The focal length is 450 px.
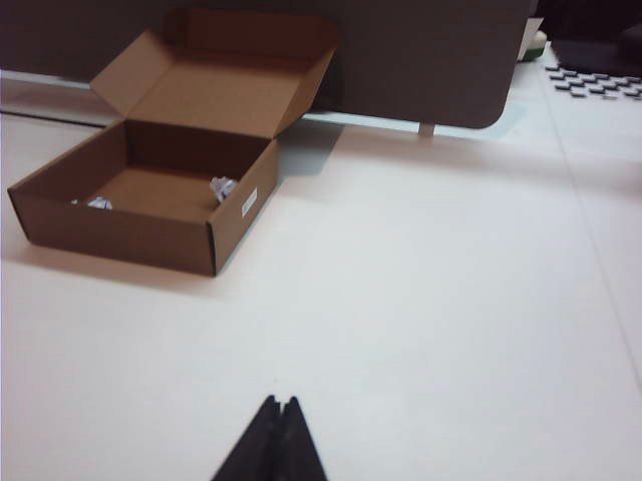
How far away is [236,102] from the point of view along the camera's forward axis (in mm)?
602

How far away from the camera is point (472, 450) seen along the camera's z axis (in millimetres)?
304

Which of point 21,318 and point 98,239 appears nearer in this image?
point 21,318

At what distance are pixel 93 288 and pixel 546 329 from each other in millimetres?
400

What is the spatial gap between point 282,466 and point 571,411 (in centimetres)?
32.2

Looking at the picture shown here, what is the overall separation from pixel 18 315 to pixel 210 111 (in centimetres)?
32.7

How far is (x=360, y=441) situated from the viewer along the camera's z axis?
0.306m

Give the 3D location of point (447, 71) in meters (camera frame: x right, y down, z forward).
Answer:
(0.171, -0.236, 0.646)

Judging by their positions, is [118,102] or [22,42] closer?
[118,102]

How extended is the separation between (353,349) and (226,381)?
102 millimetres

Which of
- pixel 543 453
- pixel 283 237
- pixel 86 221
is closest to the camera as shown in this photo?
pixel 543 453

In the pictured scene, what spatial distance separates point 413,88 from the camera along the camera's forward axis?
670mm

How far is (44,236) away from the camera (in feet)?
1.469

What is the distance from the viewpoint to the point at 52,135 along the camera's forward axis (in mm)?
664

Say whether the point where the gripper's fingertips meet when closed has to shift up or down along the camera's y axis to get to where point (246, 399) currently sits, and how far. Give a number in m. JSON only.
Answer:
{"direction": "down", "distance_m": 0.078}

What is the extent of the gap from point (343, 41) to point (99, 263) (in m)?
0.446

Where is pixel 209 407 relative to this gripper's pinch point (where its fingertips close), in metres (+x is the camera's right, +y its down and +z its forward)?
(-0.074, 0.081, 0.226)

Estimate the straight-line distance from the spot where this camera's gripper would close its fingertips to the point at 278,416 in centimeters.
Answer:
0.7

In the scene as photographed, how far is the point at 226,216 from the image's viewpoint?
0.425 metres

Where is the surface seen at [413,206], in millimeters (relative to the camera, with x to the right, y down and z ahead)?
(104, -38, 544)

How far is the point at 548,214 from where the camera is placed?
1.772 ft

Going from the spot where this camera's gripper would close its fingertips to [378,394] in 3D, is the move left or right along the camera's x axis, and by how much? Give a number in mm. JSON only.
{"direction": "right", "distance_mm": 47}

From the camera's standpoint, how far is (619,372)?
1.181 feet

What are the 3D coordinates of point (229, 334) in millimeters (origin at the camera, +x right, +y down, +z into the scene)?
(-80, 78, 376)

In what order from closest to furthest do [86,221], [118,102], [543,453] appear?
[543,453], [86,221], [118,102]

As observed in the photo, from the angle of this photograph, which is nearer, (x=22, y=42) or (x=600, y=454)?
(x=600, y=454)

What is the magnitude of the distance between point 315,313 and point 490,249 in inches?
8.19
